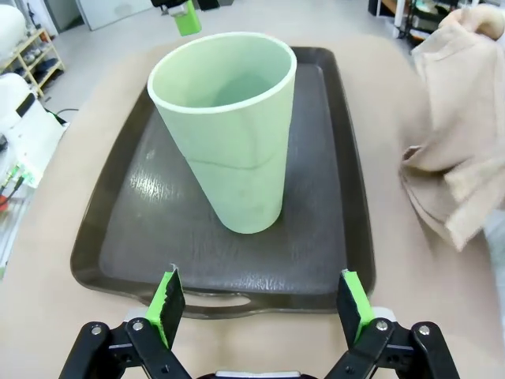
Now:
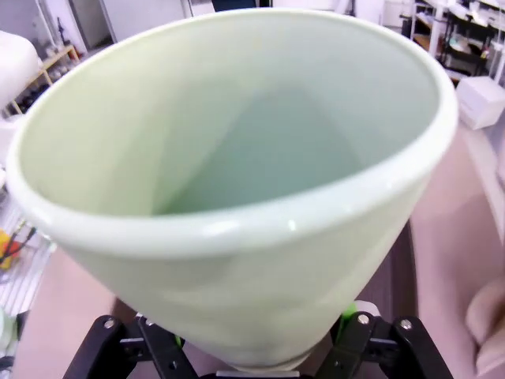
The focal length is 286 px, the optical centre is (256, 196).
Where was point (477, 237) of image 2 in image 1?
[417, 129]
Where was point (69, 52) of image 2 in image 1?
[41, 35]
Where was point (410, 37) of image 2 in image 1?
[378, 1]
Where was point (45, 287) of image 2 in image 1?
[33, 208]
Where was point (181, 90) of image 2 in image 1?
out of view
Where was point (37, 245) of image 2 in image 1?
[24, 195]
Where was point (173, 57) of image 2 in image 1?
out of view
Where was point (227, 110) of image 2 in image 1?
out of view
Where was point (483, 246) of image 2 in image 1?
[423, 137]
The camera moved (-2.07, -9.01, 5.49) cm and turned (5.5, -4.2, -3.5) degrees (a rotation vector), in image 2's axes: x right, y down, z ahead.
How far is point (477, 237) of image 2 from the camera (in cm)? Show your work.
Same point in image 1: (417, 129)
Lens distortion: too large to triangulate
Depth ≈ 26.1 cm
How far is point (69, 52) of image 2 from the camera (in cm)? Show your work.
Same point in image 1: (41, 35)
Lens distortion: too large to triangulate
Depth ≈ 242.6 cm
